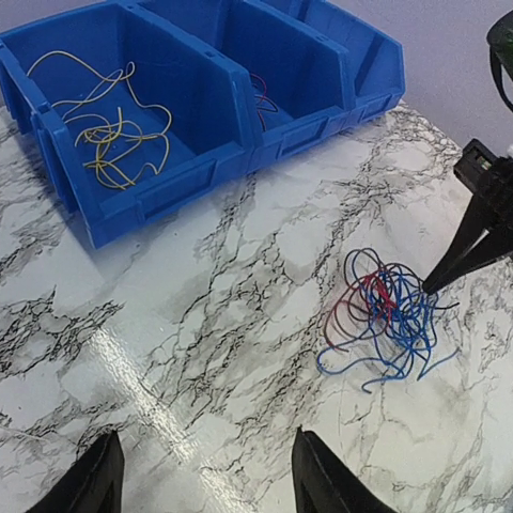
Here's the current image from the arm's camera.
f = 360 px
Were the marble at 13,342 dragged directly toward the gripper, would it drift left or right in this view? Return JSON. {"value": "right"}
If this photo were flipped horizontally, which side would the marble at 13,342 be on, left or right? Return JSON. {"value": "right"}
